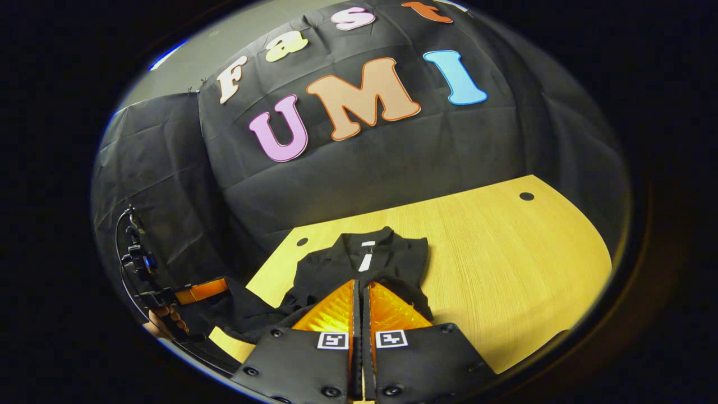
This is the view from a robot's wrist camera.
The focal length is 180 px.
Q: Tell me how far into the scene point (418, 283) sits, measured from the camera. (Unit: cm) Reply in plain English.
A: Point (418, 283) has a depth from the camera of 36.1 centimeters.
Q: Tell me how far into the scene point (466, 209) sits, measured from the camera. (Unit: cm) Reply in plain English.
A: Point (466, 209) has a depth from the camera of 52.8 centimeters.
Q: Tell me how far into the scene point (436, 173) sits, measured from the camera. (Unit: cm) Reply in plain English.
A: Point (436, 173) has a depth from the camera of 65.5 centimeters.
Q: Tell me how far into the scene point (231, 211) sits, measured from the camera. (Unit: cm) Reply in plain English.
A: Point (231, 211) has a depth from the camera of 108.2 centimeters.
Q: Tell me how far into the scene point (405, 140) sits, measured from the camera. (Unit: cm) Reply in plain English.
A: Point (405, 140) has a depth from the camera of 61.8 centimeters.
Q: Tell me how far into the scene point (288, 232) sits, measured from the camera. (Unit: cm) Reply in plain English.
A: Point (288, 232) has a depth from the camera of 103.3 centimeters.
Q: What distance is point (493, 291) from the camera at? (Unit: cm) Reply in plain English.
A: Seen from the camera, point (493, 291) lies at a depth of 25.4 centimeters.
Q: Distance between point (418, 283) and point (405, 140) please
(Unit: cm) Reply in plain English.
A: The actual distance between point (418, 283) and point (405, 140) is close to 55.8 centimeters.
